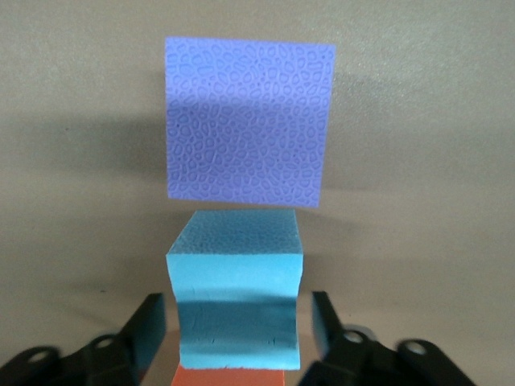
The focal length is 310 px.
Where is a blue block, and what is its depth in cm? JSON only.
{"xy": [235, 260], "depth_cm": 12.4}
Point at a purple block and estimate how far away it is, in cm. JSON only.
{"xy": [247, 102], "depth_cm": 10.9}
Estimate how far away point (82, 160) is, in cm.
17.7
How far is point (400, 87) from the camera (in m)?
0.160
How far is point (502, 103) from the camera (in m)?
0.160
